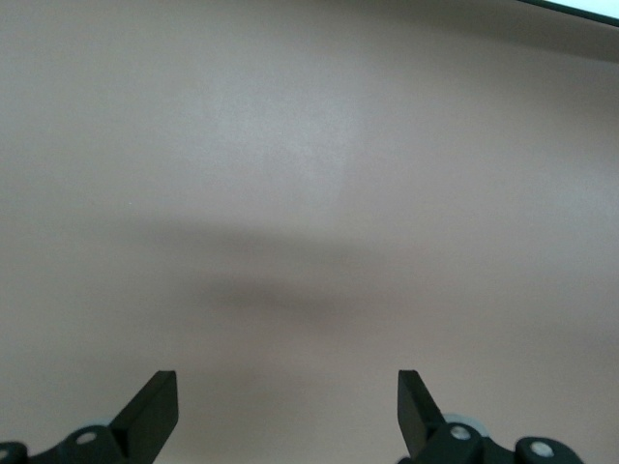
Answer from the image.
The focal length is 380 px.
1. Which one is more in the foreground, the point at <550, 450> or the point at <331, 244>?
point at <550, 450>
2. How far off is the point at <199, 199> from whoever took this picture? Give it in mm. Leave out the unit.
493
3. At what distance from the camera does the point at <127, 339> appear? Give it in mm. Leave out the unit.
513
